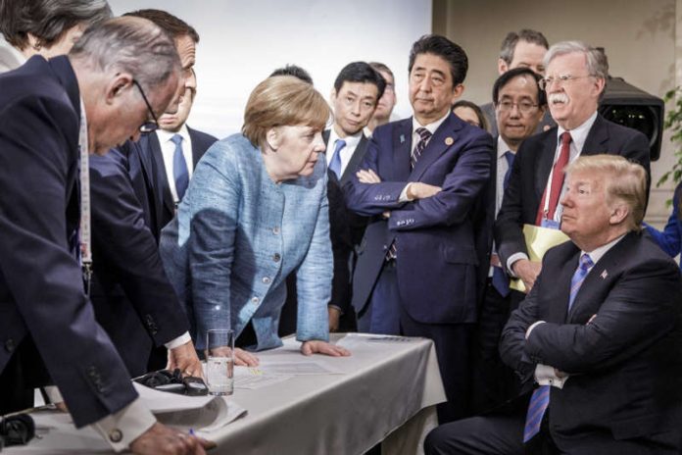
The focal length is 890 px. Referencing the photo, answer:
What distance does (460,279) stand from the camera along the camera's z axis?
3279 millimetres

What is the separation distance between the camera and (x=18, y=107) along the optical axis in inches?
52.0

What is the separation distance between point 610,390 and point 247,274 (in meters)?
1.03

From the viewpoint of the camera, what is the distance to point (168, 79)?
1.51 meters

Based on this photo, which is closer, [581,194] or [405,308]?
[581,194]

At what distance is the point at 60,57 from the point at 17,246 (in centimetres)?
35

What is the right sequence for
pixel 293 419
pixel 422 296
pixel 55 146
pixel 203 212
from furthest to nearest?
1. pixel 422 296
2. pixel 203 212
3. pixel 293 419
4. pixel 55 146

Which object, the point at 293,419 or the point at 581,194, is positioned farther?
the point at 581,194

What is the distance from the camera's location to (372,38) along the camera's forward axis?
4.63 meters

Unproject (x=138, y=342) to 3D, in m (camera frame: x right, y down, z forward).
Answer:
(-0.46, 0.26, 2.04)

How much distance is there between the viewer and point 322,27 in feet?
13.8

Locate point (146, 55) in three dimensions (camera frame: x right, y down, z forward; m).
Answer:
(-0.32, -0.28, 1.46)

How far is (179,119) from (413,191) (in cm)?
88

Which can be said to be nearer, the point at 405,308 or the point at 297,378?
the point at 297,378

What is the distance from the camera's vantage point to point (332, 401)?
6.86 ft

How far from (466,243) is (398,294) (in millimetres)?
321

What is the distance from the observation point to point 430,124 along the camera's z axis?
3.48m

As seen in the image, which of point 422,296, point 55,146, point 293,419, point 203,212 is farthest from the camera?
point 422,296

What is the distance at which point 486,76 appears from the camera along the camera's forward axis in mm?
7082

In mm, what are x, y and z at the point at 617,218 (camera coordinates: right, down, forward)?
(807, -27, 2588)

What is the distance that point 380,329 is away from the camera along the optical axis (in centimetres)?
335

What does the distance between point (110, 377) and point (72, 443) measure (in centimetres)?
23

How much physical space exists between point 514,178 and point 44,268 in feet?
7.67
